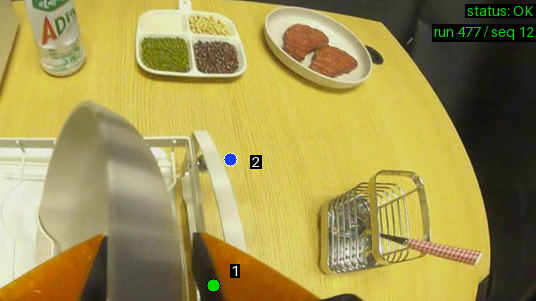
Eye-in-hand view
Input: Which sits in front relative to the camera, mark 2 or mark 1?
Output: mark 1
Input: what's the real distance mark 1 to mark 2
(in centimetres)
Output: 24.4 centimeters
